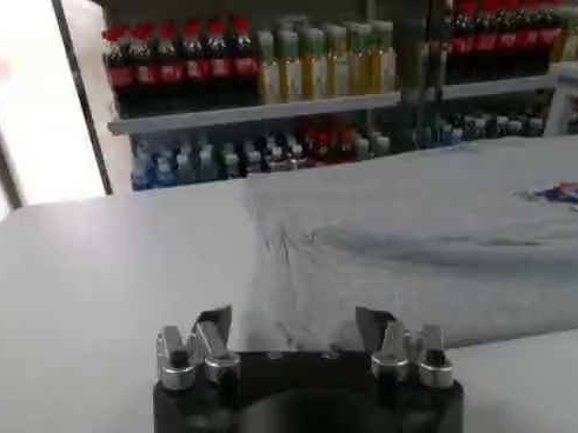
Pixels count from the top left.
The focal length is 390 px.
What's the z-distance of the surface at <267, 210> from the camera?
=> 381 mm
what depth is the surface at <64, 39> at
=> 892 mm
Can you tell me which is farther away, the surface at <50, 44> or the shirt at pixel <460, 235>?
=> The surface at <50, 44>
How much farther from the camera is the surface at <165, 215> than the surface at <469, 365>?
=> 174 mm
Distance of the surface at <300, 94> from the lens?
=> 1170 mm
